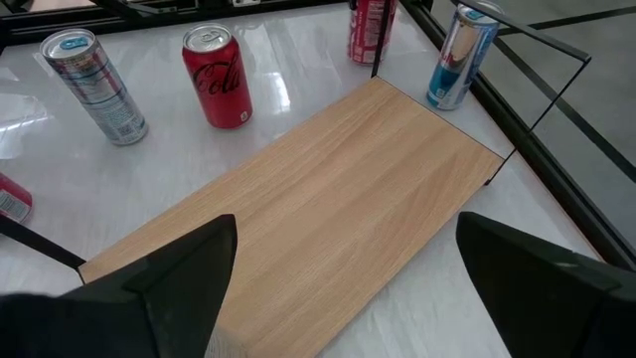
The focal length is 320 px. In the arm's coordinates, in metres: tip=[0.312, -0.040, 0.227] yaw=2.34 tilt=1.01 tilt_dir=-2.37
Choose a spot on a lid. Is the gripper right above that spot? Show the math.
Lid: pixel (206, 38)
Spot straight below the gripper: (329, 345)
Offset right in the image ≈ -0.134 m
Offset up in the image ≈ 0.293 m
Image right, in the arm's axes = (cos(yaw), sin(yaw)) = (cos(2.34), sin(2.34)) = (-0.696, 0.718)
Image up, in the arm's axes = (-sin(yaw), cos(yaw)) = (-0.718, -0.696)
Move = offset right × image right + offset up × image up = -0.134 × (-0.696, 0.718) + 0.293 × (-0.718, -0.696) = (-0.117, -0.300) m
Target = tip + move = (0.312, -0.040) + (-0.117, -0.300) = (0.195, -0.340) m
Distance to move = √((-0.117)² + (-0.300)²) = 0.322 m
Lined up (within 0.02 m)? 0.322 ≥ 0.02, so no
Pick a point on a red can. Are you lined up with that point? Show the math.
Red can: pixel (213, 61)
Spot straight below the gripper: (329, 345)
Offset right in the image ≈ -0.125 m
Offset up in the image ≈ 0.270 m
Image right, in the arm's axes = (cos(yaw), sin(yaw)) = (cos(2.34), sin(2.34)) = (-0.696, 0.718)
Image up, in the arm's axes = (-sin(yaw), cos(yaw)) = (-0.718, -0.696)
Move = offset right × image right + offset up × image up = -0.125 × (-0.696, 0.718) + 0.270 × (-0.718, -0.696) = (-0.107, -0.278) m
Target = tip + move = (0.312, -0.040) + (-0.107, -0.278) = (0.205, -0.318) m
Distance to move = √((-0.107)² + (-0.278)²) = 0.298 m
Lined up (within 0.02 m)? 0.298 ≥ 0.02, so no
